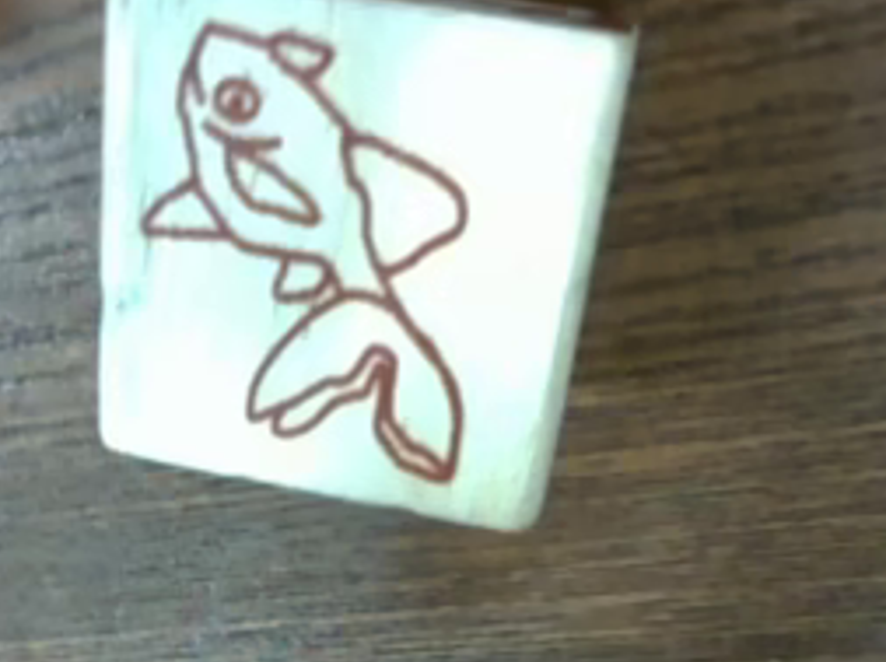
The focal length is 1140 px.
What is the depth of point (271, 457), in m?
0.073
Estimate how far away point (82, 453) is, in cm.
11.0
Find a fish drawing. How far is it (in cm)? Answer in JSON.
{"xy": [309, 194], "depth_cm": 6.6}
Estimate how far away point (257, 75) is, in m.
0.063
